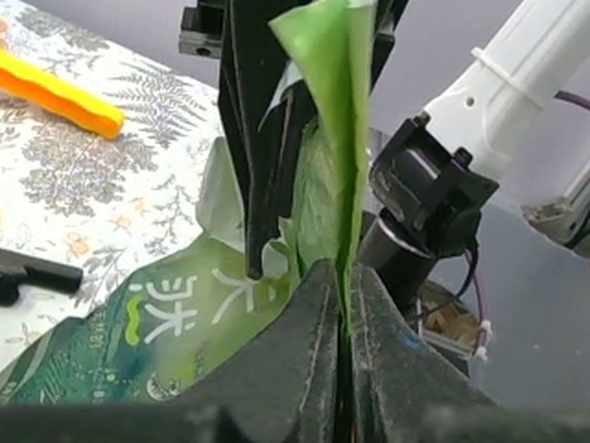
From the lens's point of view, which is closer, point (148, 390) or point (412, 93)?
point (148, 390)

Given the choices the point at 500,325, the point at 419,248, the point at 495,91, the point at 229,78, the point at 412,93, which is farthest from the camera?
the point at 412,93

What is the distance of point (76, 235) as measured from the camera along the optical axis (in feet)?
1.689

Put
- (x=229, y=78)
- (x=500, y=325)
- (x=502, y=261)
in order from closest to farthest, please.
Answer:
(x=229, y=78)
(x=500, y=325)
(x=502, y=261)

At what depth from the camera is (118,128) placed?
0.612 meters

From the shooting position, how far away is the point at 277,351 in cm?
9.7

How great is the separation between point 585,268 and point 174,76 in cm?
51.0

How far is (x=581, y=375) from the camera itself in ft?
2.111

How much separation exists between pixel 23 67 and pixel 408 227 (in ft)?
1.092

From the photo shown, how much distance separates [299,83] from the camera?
0.232 meters

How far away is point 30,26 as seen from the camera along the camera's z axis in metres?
0.715

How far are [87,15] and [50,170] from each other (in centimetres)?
31.1

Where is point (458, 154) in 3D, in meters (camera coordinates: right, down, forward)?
(0.116, -0.048, 0.506)

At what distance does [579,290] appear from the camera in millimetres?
772

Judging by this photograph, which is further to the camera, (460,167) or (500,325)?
(500,325)

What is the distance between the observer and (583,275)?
31.62 inches

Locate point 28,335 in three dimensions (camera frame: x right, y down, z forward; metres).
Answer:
(-0.153, 0.065, 0.433)

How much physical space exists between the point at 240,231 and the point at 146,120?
410 millimetres

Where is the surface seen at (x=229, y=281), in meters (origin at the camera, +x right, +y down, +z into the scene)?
(-0.025, 0.023, 0.288)

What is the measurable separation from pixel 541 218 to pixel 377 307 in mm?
794

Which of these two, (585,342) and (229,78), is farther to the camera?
(585,342)

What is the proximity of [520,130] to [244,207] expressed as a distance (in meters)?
0.300

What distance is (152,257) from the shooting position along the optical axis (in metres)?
0.527
